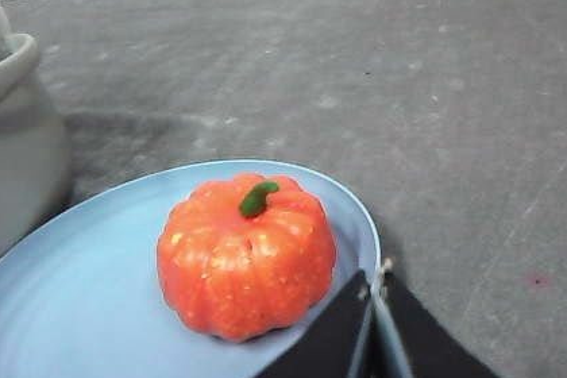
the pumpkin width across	8 centimetres
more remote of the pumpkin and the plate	the plate
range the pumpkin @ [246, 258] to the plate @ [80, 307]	12 centimetres
